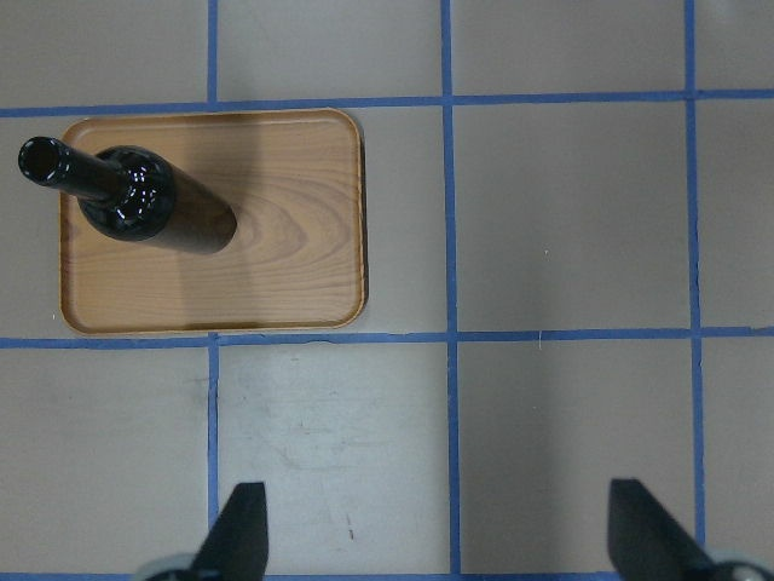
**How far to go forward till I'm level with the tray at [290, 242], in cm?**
41.3

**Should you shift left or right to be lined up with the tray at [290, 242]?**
left

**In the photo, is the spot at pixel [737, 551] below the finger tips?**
yes

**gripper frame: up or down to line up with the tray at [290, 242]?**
up

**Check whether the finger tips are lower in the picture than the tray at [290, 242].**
yes

